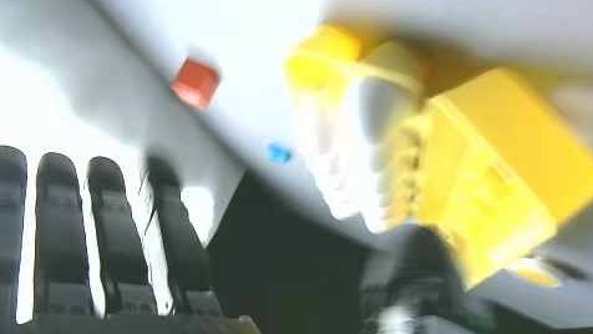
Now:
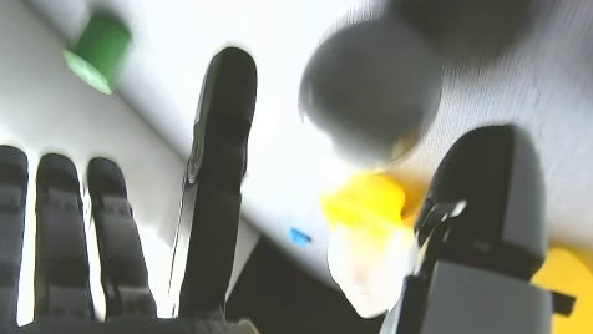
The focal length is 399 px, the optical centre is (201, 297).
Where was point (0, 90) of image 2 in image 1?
out of view
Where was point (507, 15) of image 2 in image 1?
out of view
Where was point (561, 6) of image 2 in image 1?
out of view
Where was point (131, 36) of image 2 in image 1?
out of view
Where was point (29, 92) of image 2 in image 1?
out of view
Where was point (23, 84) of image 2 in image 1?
out of view
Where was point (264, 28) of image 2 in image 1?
out of view
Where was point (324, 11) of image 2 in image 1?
out of view
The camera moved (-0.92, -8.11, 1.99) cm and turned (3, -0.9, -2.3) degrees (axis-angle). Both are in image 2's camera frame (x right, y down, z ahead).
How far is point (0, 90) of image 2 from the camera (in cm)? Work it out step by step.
Match in image 1: out of view, so can't triangulate
Depth by eye ~ 32.9 cm
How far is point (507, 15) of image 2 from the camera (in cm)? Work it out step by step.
Match in image 1: out of view, so can't triangulate
Depth by eye ~ 10.2 cm
